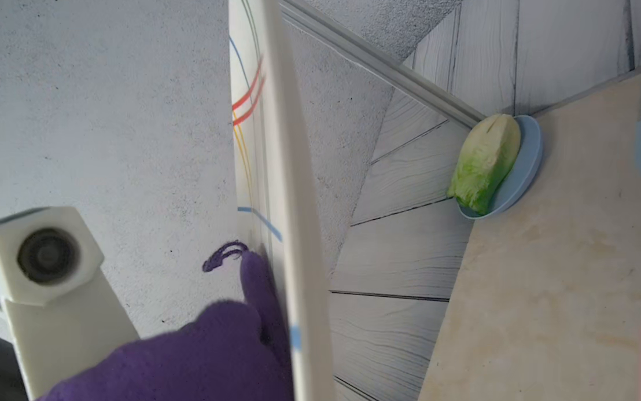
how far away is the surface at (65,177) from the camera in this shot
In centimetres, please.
66.0 cm

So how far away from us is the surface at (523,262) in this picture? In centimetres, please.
51.2 cm

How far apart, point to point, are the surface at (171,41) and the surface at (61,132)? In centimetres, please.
24.1 cm

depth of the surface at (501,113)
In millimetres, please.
591 mm

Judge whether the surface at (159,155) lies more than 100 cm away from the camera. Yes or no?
no

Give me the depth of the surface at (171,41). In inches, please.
28.6 in

